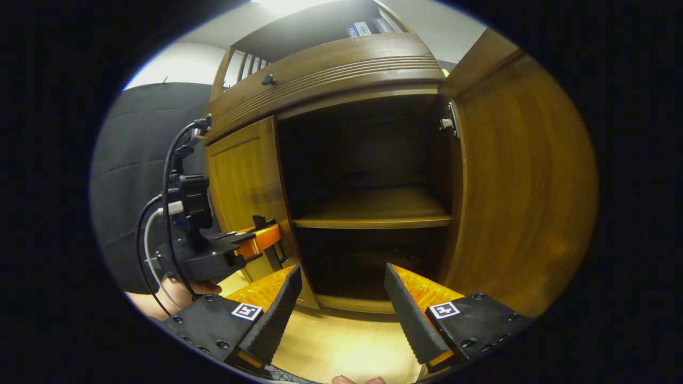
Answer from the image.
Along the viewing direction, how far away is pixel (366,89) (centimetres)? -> 10.1 cm.
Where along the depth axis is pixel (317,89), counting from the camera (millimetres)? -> 107 mm.
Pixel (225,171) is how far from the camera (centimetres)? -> 16.3 cm.
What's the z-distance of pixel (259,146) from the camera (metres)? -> 0.138 m.
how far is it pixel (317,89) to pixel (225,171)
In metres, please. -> 0.142 m.
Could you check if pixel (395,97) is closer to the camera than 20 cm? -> Yes.
